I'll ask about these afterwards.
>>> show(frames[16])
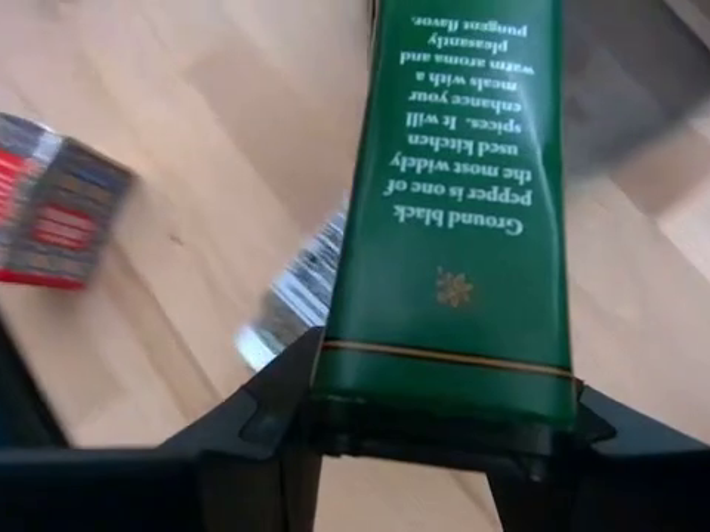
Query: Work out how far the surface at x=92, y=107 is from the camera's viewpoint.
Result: 31.1 centimetres.
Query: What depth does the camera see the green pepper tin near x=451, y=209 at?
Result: 7.0 centimetres.
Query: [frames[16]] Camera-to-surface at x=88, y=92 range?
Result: 31.3 centimetres.
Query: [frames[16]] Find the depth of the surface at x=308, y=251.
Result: 22.5 centimetres.
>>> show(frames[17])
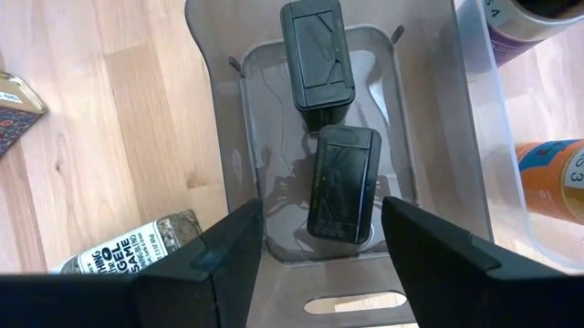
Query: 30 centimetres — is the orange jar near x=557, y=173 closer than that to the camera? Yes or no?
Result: Yes.
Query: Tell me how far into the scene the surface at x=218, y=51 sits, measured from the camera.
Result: 19.9 centimetres.
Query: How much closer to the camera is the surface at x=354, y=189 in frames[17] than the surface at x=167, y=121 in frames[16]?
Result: 15.7 centimetres.
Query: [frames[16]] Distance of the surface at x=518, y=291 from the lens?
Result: 6.5 centimetres.
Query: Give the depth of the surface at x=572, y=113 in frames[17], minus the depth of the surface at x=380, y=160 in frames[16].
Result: 14.1 centimetres.
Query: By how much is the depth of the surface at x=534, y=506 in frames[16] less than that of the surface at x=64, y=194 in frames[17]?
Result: 18.0 centimetres.
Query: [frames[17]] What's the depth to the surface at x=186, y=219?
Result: 22.7 centimetres.
